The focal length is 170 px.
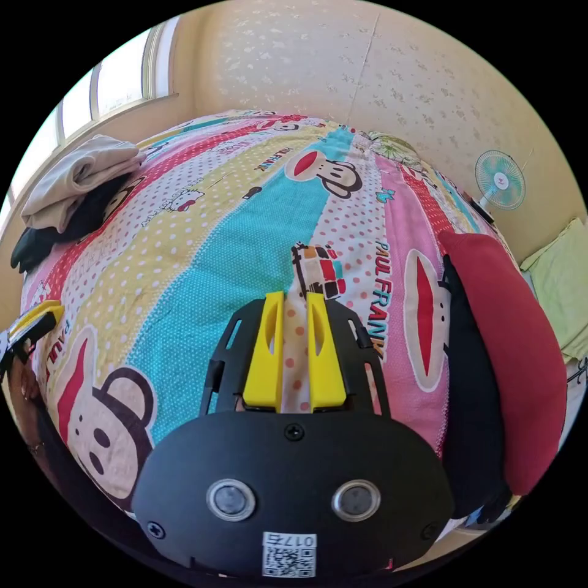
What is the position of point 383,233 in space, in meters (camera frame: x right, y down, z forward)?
(0.146, -0.106, 0.242)

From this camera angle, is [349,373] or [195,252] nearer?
[349,373]

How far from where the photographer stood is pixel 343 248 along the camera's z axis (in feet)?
0.69

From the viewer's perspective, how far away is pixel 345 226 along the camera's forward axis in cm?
23.4

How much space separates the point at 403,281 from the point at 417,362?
0.10m

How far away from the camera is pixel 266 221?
0.21 metres

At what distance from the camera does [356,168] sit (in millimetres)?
360

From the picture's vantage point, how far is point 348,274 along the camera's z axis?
19.0 cm

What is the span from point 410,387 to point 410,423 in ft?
0.12

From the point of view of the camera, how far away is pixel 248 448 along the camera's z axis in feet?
0.13

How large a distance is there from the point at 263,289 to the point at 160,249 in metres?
0.13

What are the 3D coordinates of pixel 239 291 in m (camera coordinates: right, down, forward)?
(-0.049, -0.007, 0.150)

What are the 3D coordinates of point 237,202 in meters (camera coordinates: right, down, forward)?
(-0.080, -0.138, 0.216)

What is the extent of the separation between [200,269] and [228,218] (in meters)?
0.09

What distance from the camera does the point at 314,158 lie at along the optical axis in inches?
13.12

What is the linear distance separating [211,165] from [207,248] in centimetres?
25.7

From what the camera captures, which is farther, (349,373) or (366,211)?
(366,211)

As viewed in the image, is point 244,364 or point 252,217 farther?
point 252,217

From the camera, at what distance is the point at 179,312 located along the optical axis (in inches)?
5.02

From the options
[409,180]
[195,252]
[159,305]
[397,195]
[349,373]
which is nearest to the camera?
[349,373]

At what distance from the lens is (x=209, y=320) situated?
5.15 inches

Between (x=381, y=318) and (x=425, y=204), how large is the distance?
407mm

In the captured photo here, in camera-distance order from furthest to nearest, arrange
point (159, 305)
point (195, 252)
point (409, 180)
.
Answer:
point (409, 180) > point (195, 252) > point (159, 305)
